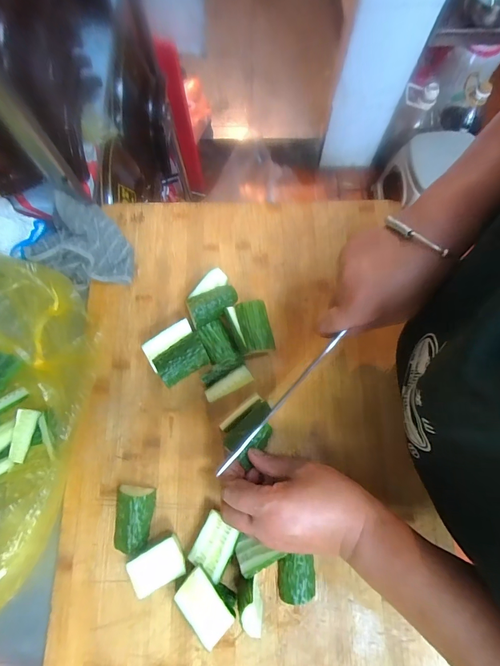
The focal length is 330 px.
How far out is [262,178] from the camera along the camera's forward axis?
121.6cm

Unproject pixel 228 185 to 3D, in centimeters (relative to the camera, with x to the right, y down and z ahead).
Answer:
(-8.2, -55.3, 124.6)

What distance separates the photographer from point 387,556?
252 mm

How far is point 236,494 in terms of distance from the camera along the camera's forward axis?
28.6 cm

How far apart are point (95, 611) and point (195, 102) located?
4.719 feet

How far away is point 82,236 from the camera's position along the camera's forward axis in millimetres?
392

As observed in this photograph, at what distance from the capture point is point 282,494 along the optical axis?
0.897 ft

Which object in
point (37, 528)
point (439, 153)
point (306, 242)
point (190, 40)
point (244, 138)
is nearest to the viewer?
point (37, 528)

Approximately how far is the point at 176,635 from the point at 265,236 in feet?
1.419

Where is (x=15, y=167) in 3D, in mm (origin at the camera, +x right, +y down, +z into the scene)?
(-279, -196, 395)

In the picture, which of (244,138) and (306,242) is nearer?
(306,242)

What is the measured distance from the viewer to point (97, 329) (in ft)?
1.282

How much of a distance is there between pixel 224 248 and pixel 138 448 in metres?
0.256

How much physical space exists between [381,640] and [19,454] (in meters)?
0.406

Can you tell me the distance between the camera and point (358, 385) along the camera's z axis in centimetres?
38.1

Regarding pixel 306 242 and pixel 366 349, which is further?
pixel 306 242

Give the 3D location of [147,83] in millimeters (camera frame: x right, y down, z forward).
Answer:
(-261, -635, 846)

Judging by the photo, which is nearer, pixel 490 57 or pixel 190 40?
pixel 190 40

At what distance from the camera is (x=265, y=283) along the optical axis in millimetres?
410

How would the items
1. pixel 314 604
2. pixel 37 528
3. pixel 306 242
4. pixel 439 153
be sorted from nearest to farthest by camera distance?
pixel 37 528, pixel 314 604, pixel 306 242, pixel 439 153

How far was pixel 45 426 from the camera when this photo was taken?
357mm

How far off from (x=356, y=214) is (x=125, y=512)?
437 mm
